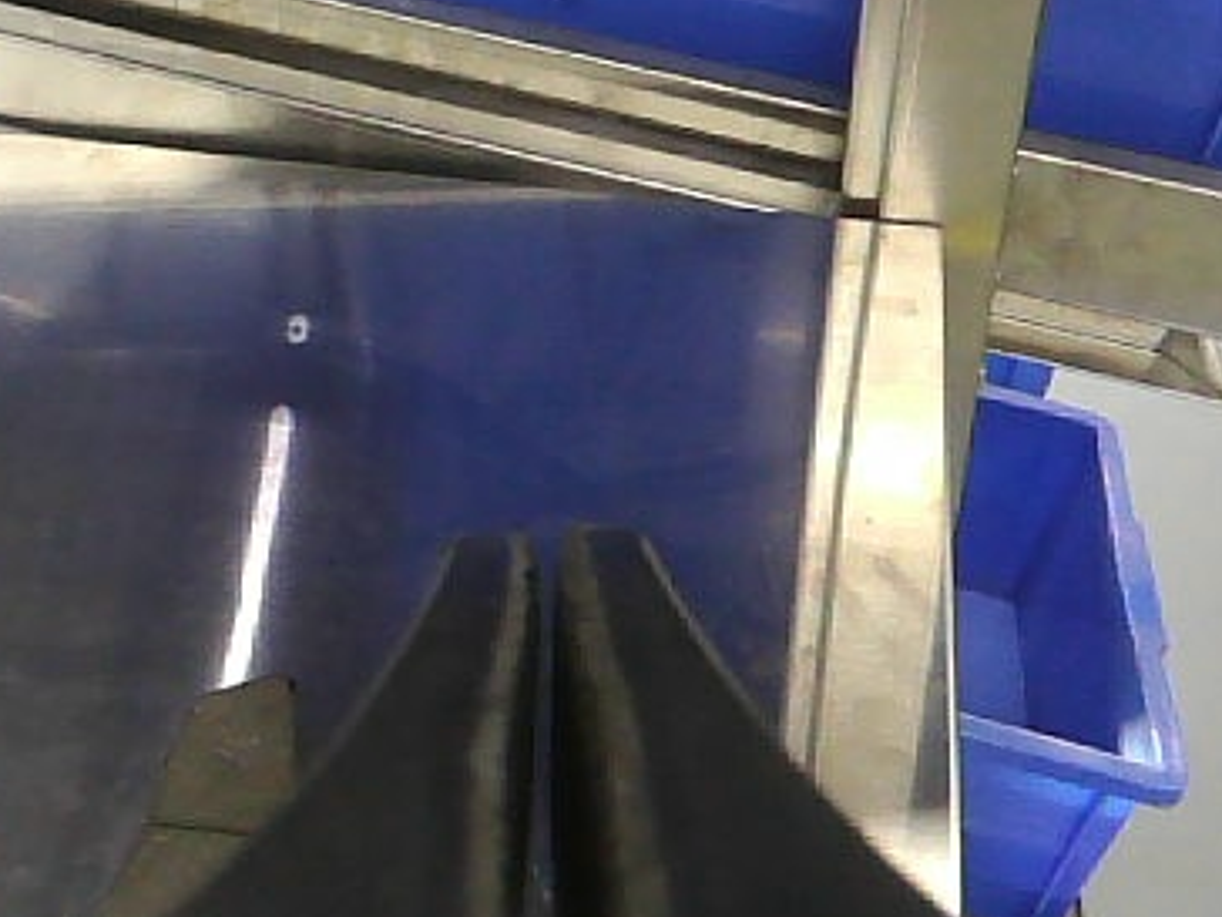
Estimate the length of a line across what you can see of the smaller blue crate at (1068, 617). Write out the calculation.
True size ≈ 37.1 cm
Edges: (1063, 409), (1077, 899)
Size in pixels = √((1077 - 1063)² + (899 - 409)²) = 490 px
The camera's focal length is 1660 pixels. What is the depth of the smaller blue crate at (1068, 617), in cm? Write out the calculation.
Depth = focal length · true size / size in pixels = 1660 · 37.1 / 490 = 125.7 cm
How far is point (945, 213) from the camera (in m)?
0.65
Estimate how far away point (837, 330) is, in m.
0.59
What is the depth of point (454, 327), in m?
0.59
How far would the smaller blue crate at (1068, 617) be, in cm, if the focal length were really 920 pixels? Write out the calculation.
Depth = focal length · true size / size in pixels = 920 · 37.1 / 490 = 69.7 cm
